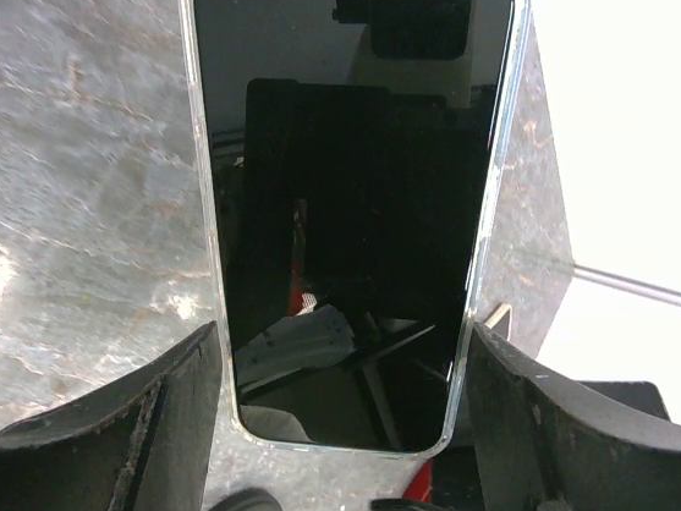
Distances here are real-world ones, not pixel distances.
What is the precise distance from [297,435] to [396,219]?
0.086 metres

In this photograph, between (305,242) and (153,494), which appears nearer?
(153,494)

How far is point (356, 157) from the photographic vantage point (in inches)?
4.57

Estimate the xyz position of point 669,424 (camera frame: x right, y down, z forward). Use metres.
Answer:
(0.051, 0.026, 0.071)

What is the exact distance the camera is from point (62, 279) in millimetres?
230

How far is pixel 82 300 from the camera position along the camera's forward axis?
239mm

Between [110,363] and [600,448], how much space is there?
255 millimetres

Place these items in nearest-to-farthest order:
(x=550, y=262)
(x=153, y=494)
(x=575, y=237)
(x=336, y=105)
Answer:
(x=153, y=494) < (x=336, y=105) < (x=550, y=262) < (x=575, y=237)

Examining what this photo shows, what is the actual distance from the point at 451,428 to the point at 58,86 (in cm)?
21.0

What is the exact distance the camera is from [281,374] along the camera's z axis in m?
0.150

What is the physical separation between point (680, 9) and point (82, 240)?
1.877 ft

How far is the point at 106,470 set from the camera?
0.237ft

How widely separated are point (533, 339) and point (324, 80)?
867 mm

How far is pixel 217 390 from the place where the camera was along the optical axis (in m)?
0.130

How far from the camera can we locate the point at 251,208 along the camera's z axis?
12.5cm

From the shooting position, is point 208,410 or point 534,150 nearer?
point 208,410

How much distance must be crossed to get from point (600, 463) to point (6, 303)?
238 millimetres

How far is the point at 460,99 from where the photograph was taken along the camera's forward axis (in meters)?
0.107

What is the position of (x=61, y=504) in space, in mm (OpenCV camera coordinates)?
(-36, 32, 62)

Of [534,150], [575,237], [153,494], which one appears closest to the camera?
[153,494]

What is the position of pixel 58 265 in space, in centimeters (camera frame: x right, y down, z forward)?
(-13.3, 0.5, 22.6)

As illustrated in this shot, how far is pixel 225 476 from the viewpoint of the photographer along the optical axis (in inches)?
13.76

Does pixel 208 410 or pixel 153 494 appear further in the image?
pixel 208 410
